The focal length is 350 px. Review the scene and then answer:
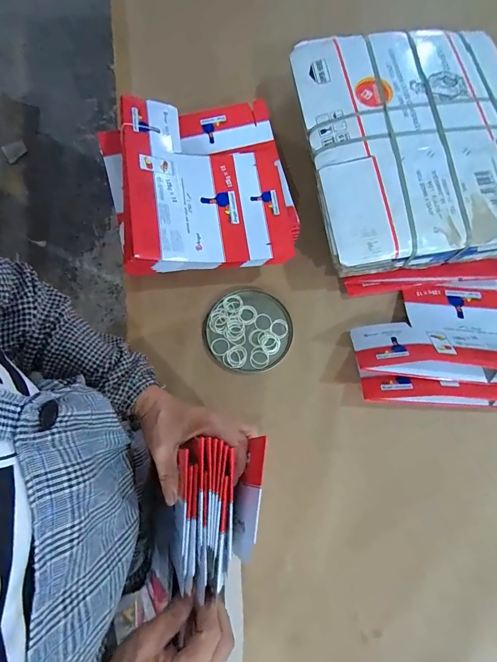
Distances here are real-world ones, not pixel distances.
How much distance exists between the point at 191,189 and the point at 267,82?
423 millimetres

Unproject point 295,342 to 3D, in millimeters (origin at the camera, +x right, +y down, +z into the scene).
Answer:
(94, 22, 704)

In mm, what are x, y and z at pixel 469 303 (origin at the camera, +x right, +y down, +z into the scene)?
(458, -58, 736)

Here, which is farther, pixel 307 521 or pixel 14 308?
pixel 307 521

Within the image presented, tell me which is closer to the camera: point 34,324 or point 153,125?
point 34,324

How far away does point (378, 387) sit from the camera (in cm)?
64.9

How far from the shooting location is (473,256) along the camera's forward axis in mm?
708

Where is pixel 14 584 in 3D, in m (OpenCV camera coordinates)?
(-0.130, 0.141, 0.197)

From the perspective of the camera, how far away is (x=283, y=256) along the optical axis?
0.678m

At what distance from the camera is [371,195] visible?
664 mm

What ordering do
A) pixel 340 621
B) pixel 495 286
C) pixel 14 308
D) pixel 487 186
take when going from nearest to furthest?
pixel 14 308 → pixel 340 621 → pixel 487 186 → pixel 495 286

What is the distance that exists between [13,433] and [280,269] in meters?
0.595

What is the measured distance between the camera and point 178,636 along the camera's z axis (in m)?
0.315

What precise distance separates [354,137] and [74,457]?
0.736m

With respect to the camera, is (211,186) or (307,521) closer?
(307,521)

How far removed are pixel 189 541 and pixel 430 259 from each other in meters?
0.636

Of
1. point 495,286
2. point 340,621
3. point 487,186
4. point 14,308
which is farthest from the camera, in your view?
point 495,286

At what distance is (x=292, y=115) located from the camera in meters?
0.835

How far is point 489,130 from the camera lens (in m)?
0.706

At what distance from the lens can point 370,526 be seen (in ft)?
1.989

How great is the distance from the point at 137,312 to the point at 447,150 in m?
0.695

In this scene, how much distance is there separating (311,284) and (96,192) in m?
1.297

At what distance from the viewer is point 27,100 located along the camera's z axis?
1.820m
